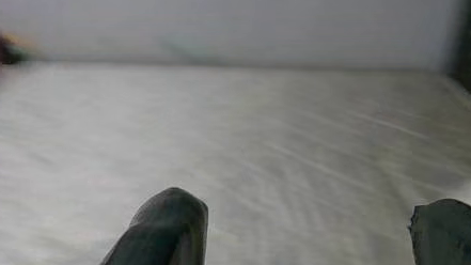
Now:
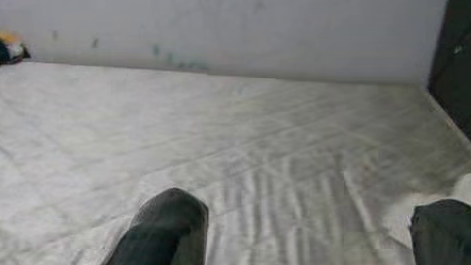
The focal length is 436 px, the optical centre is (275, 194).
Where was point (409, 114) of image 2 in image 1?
[432, 100]
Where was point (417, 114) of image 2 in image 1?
[439, 100]
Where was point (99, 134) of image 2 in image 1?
[126, 134]
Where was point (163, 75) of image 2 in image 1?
[176, 70]
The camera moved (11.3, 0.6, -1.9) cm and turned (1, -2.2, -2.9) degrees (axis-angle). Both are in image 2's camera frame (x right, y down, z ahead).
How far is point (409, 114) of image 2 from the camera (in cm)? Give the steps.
Match in image 1: (432, 100)
Lens distortion: small
With the camera's turn undone = (432, 100) rotated by (-1, 2.2, 2.9) degrees = (455, 115)
Parallax in x = 455 − 409 = 46 px
Pixels from centre = 455 − 275 = 180 px
Depth = (focal length × move right − pixels from centre × move ahead) ÷ parallax = (436 × 11.3 − 180 × (-1.9)) ÷ 46 = (4926.8 − (-342)) ÷ 46 = 5268.8 ÷ 46 = 114.5 cm
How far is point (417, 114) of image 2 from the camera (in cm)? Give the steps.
Match in image 1: (439, 100)
Lens distortion: small
With the camera's turn undone = (439, 100) rotated by (-1, 2.2, 2.9) degrees = (462, 115)
Parallax in x = 462 − 417 = 45 px
Pixels from centre = 462 − 275 = 187 px
Depth = (focal length × move right − pixels from centre × move ahead) ÷ parallax = (436 × 11.3 − 187 × (-1.9)) ÷ 45 = (4926.8 − (-355.3)) ÷ 45 = 5282.1 ÷ 45 = 117.4 cm
